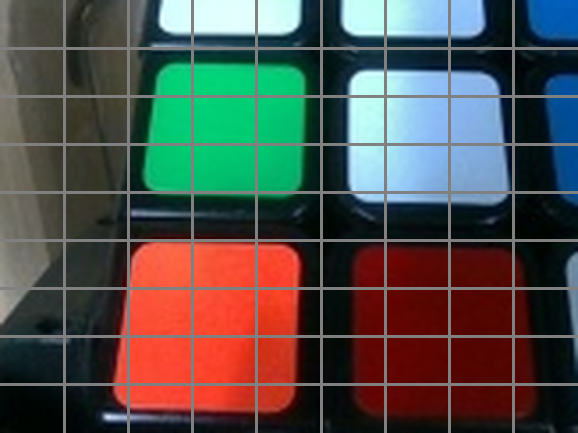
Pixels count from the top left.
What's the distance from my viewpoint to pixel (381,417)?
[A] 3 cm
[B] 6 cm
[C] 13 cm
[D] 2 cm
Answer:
B
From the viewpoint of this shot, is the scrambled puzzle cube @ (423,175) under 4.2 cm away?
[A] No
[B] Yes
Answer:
A
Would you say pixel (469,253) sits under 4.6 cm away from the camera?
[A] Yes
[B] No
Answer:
B
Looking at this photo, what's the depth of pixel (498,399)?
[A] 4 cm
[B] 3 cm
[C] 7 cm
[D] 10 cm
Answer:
C
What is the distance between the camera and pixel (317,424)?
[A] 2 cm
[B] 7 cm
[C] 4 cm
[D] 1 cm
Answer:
B
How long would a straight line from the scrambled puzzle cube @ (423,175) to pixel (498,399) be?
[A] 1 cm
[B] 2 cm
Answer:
B
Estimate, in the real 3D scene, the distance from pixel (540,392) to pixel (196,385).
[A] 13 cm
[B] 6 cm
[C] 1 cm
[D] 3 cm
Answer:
D
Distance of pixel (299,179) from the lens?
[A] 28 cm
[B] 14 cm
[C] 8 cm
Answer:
C
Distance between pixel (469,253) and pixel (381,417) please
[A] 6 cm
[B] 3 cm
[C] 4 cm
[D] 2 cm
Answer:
D
